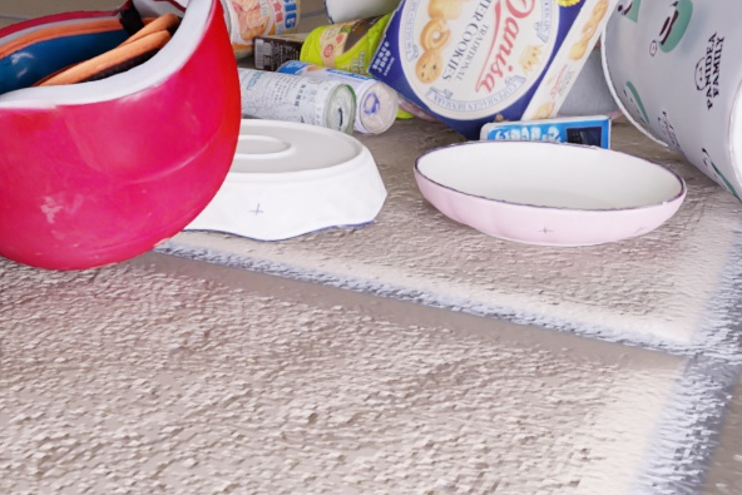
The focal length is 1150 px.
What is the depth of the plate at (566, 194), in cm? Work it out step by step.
Endpoints: (418, 189), (685, 199)
True size ≈ 19.3 cm
Size in pixels = √((685 - 418)² + (199 - 189)²) = 267 px
Distance from the camera = focal length × true size / size in pixels = 1150 × 19.3 / 267 = 83.1 cm
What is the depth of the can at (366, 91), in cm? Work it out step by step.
Endpoints: (291, 60), (383, 131)
True size ≈ 11.4 cm
Size in pixels = √((383 - 291)² + (131 - 60)²) = 116 px
Distance from the camera = focal length × true size / size in pixels = 1150 × 11.4 / 116 = 113.0 cm
